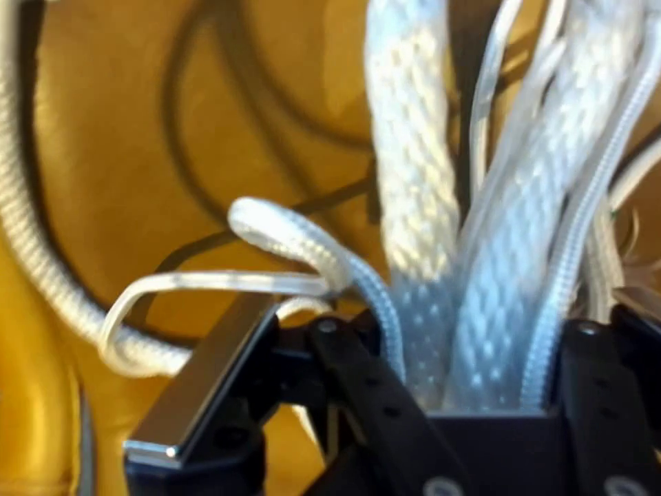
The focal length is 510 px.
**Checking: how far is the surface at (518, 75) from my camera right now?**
19.1 centimetres

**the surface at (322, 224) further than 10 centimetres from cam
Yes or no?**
yes

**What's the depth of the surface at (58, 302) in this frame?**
24.9 centimetres

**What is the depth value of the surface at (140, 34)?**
20.2 centimetres

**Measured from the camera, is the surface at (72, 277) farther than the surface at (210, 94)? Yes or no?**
yes

